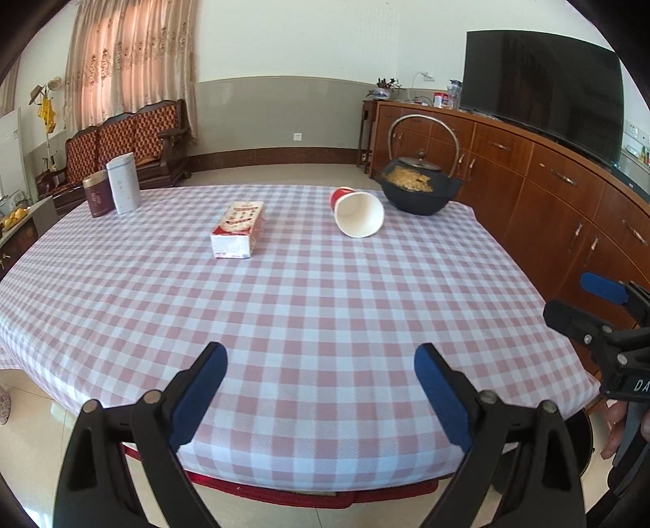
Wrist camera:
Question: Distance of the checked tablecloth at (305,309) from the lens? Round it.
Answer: The depth is 24 centimeters.

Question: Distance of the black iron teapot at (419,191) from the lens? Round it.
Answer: The depth is 39 centimeters.

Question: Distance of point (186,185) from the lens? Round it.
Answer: The depth is 190 centimeters.

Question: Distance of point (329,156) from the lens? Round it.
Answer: The depth is 249 centimeters.

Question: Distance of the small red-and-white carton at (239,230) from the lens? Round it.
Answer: The depth is 30 centimeters.

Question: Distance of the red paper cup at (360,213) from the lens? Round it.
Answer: The depth is 35 centimeters.

